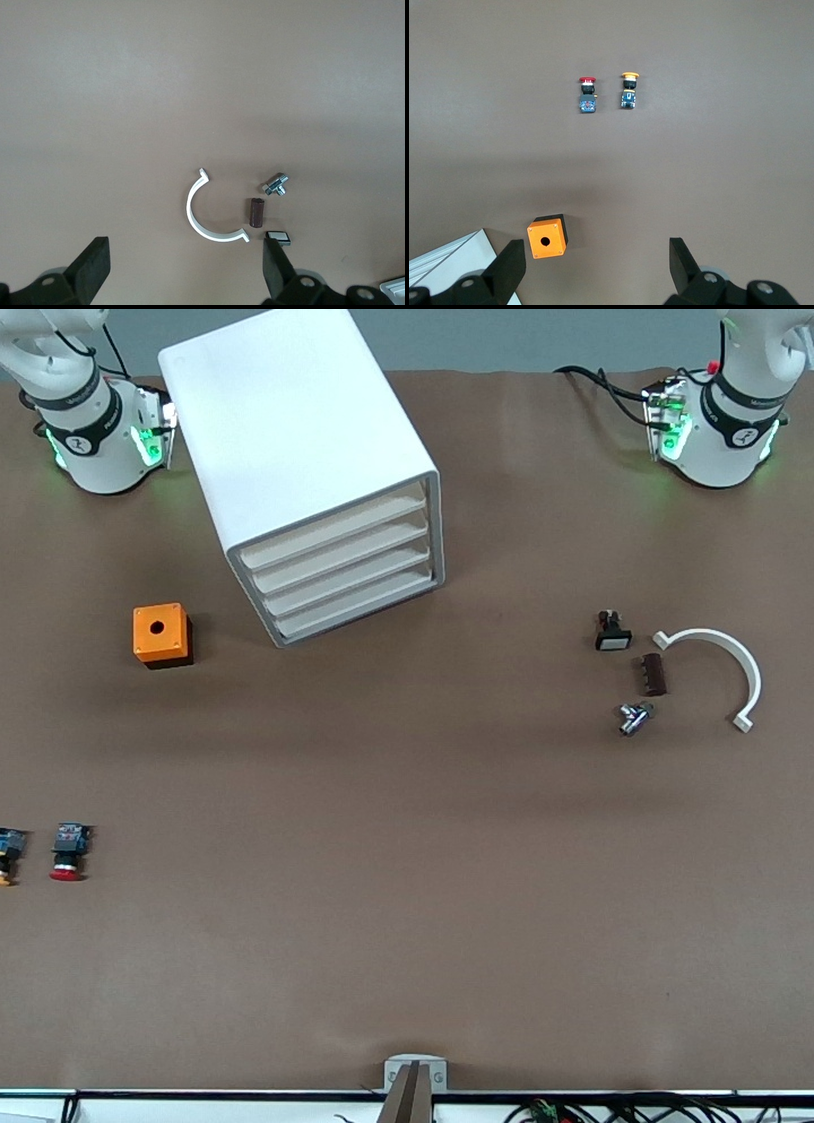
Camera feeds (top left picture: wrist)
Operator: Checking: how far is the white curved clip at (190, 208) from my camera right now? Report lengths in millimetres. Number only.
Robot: 604
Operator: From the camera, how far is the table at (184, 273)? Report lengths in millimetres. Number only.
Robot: 642
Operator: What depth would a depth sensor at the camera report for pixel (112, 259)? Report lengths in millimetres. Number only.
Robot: 639
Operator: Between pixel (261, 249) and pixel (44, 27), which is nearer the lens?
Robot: pixel (44, 27)
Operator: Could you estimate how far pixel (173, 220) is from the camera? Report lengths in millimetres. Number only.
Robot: 612
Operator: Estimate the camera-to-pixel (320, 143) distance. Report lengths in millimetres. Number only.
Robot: 568
